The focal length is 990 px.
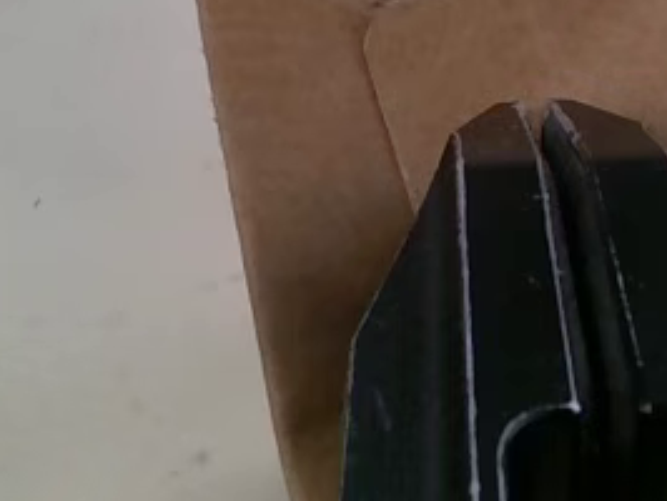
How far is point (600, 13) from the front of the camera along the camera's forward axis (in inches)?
4.37

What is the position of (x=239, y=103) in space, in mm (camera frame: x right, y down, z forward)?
(-10, -16, 107)

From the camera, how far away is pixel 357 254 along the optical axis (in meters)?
0.099

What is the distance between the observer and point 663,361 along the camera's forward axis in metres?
0.060

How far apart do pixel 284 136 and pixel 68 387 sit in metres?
0.074

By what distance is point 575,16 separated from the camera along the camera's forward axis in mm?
112

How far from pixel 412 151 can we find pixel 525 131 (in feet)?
0.106

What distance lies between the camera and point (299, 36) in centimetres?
11.5

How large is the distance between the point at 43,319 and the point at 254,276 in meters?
0.082

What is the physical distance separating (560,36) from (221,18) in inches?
1.56

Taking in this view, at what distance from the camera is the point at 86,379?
163 millimetres

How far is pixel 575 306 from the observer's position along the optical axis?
65 millimetres

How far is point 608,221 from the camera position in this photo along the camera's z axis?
6.9 cm

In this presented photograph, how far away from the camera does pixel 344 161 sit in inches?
4.18

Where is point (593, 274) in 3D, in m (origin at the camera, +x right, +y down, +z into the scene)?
(0.018, 0.002, 0.067)

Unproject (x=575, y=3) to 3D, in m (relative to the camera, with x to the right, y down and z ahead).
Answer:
(0.029, -0.030, 0.113)
